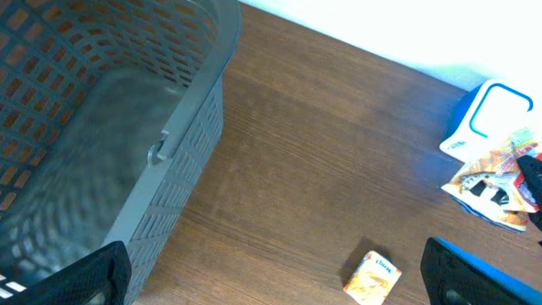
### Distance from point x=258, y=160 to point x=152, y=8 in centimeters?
About 27.7 cm, straight-line.

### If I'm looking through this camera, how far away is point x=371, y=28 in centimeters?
53.2 cm from the camera.

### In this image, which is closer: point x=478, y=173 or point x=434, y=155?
That's point x=478, y=173.

